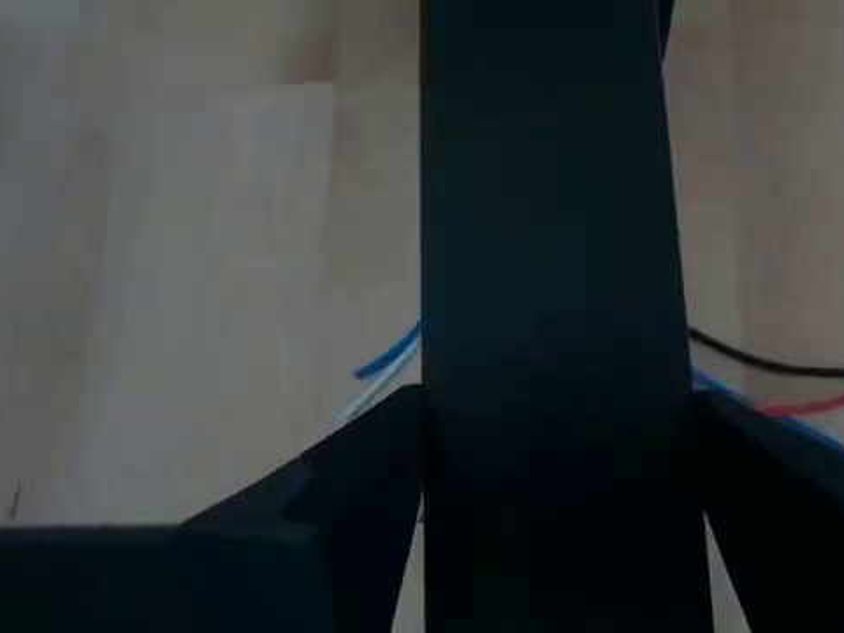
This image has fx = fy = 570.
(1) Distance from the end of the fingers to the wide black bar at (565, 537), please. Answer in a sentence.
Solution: Distance from the claw tips to the wide black bar at (565, 537) is estimated at 1.0 in.
